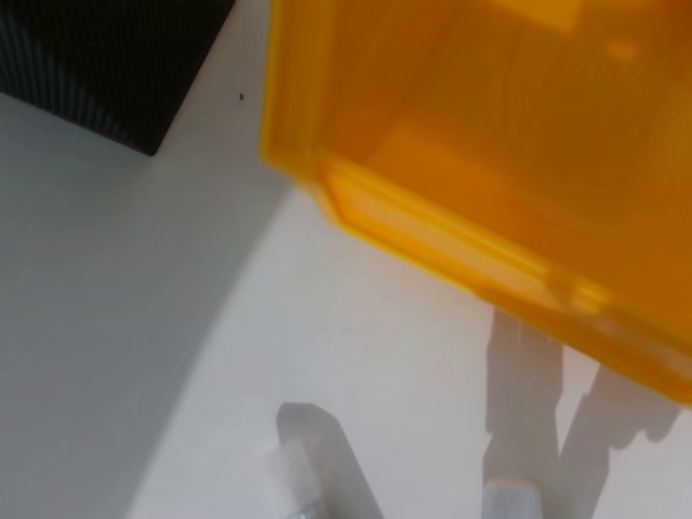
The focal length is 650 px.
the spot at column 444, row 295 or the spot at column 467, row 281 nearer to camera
The spot at column 467, row 281
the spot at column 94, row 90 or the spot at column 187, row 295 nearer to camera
The spot at column 94, row 90
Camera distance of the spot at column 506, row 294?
183 mm
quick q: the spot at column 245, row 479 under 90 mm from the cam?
No
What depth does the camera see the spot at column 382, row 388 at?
207 mm
